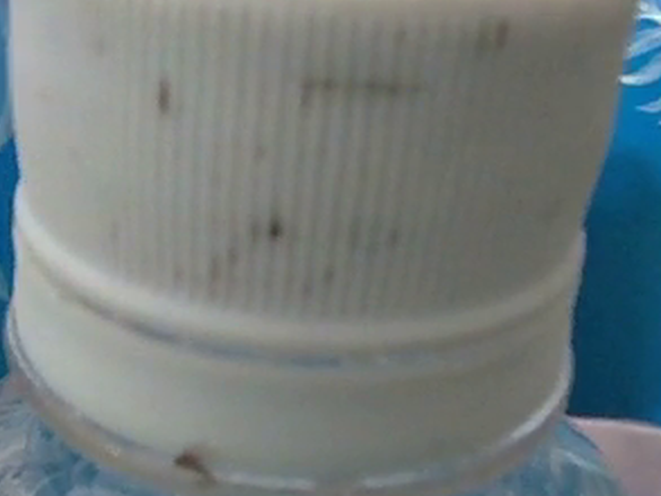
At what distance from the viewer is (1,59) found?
0.435 meters

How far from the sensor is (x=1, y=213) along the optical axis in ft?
1.561

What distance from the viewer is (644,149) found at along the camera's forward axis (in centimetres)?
45.3

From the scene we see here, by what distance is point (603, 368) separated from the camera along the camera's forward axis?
513 mm

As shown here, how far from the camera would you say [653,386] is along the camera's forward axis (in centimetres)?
51.8

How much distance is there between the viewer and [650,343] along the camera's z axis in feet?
1.659

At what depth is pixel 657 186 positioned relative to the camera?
1.516ft
